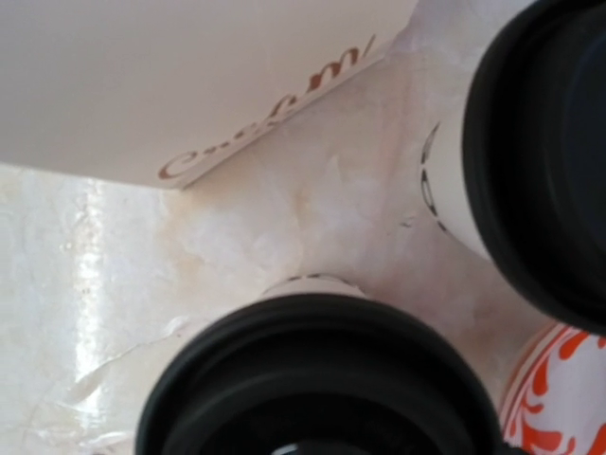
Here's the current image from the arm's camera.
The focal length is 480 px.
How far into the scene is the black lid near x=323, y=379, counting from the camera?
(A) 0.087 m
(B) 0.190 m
A

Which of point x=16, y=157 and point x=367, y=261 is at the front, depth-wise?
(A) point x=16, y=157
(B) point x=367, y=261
A

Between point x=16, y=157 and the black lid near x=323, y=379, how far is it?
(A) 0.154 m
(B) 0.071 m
B

